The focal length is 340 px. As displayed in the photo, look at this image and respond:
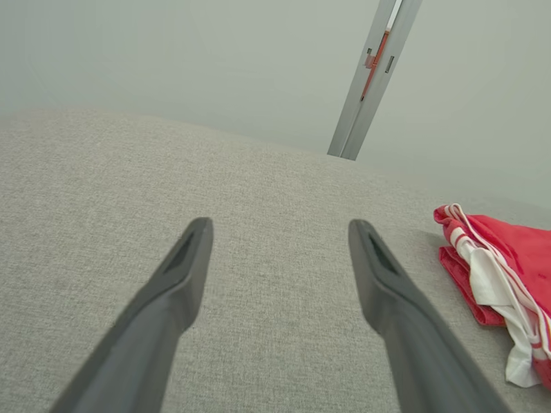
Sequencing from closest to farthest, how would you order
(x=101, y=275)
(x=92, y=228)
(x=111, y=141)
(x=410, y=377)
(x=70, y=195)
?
1. (x=410, y=377)
2. (x=101, y=275)
3. (x=92, y=228)
4. (x=70, y=195)
5. (x=111, y=141)

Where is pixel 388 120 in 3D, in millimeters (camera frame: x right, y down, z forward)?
(268, -205, 803)

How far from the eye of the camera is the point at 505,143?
2.738ft

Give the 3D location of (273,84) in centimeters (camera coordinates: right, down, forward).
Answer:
(-0.5, -27.4, 75.6)

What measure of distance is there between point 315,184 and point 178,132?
0.197 metres

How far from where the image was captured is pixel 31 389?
163mm

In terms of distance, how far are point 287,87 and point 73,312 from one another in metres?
0.669

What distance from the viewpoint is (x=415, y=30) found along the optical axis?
2.304 ft

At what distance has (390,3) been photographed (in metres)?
0.675

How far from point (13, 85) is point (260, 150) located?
686 mm

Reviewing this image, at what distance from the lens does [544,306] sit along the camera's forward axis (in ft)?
0.845

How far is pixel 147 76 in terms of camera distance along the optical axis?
0.745 m

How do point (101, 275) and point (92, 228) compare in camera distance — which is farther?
point (92, 228)

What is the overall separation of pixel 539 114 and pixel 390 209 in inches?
26.78

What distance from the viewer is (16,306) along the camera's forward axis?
193 mm

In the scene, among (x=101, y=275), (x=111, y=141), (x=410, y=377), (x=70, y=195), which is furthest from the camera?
(x=111, y=141)

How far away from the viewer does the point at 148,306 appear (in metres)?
0.073

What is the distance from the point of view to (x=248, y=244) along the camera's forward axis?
28.1cm

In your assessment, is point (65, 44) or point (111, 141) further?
point (65, 44)

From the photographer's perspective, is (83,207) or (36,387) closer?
(36,387)

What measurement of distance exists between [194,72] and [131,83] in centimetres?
14.8

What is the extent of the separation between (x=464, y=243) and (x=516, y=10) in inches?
26.49

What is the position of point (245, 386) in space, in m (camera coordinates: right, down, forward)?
(-0.017, 0.104, 0.191)
